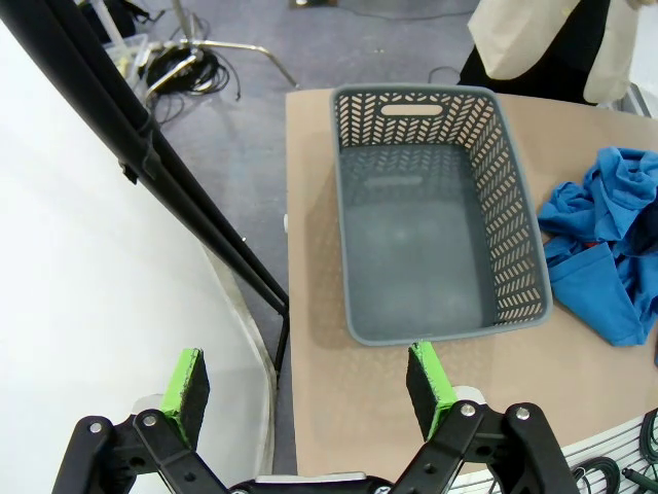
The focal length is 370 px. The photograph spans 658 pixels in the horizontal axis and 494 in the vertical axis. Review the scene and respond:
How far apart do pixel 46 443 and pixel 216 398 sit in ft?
1.804

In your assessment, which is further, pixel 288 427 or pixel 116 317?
pixel 288 427

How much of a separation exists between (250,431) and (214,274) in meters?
0.560

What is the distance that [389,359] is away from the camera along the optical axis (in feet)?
1.496

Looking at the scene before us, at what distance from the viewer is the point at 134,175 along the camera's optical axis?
10.79 inches

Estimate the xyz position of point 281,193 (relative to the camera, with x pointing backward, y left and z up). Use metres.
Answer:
(-1.471, 0.189, 0.221)

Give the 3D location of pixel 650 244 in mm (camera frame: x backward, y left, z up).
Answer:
(-374, -441, 7)

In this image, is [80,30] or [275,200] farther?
[275,200]

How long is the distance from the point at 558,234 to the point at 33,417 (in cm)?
70.8

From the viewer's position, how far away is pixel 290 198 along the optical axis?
1.695 ft

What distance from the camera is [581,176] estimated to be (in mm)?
536

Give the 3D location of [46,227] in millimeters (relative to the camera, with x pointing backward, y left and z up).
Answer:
(-425, 402, 31)

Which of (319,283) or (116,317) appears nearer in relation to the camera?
(319,283)

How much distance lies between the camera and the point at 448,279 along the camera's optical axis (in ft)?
1.581

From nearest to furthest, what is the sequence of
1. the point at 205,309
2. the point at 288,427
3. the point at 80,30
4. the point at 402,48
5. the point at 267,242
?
1. the point at 80,30
2. the point at 205,309
3. the point at 288,427
4. the point at 267,242
5. the point at 402,48

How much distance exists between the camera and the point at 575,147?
1.815 feet

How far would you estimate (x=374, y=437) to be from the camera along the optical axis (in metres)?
0.427

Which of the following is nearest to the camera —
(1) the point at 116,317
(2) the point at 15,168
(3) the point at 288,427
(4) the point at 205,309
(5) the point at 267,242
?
(2) the point at 15,168

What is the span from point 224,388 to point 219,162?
1.000m

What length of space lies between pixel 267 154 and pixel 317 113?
3.307ft

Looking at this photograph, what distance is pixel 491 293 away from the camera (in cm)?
47.5

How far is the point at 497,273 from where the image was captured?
1.537ft

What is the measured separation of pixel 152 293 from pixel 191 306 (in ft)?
0.670
